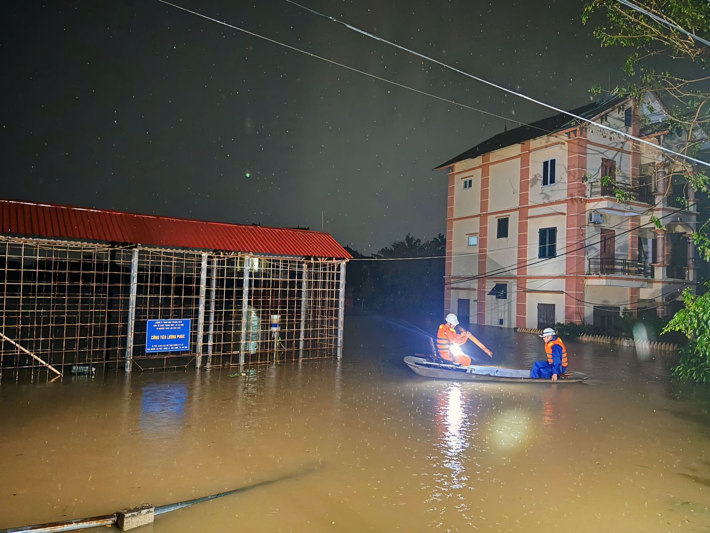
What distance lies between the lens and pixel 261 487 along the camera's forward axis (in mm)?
6889

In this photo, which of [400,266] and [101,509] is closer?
[101,509]

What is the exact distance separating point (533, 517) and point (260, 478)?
3.54 meters

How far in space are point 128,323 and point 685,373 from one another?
15.9 meters

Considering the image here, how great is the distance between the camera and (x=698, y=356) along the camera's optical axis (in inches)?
575

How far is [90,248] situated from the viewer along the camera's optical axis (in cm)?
1398

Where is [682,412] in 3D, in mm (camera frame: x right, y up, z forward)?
(7451, -3312, 11955)

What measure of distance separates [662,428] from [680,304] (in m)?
26.3

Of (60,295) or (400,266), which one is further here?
(400,266)

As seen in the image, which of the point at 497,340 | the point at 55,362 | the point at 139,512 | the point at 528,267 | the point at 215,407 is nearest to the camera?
the point at 139,512

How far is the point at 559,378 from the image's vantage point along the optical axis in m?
14.7

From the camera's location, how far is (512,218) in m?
33.3

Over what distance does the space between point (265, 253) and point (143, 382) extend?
5083 mm

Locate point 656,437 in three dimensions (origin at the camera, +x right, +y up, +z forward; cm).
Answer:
(565, -320, 986)

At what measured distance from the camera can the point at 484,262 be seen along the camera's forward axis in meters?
35.2

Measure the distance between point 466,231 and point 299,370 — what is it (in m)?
23.6

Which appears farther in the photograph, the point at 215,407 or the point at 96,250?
the point at 96,250

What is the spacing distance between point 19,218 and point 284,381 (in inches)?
308

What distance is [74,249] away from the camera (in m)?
14.0

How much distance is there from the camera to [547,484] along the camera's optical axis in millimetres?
7260

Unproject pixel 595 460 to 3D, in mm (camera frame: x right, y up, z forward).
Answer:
(3840, -3090, 8381)

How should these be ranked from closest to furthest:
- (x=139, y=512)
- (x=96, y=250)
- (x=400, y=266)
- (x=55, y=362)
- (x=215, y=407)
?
(x=139, y=512), (x=215, y=407), (x=96, y=250), (x=55, y=362), (x=400, y=266)

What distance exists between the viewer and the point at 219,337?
2540cm
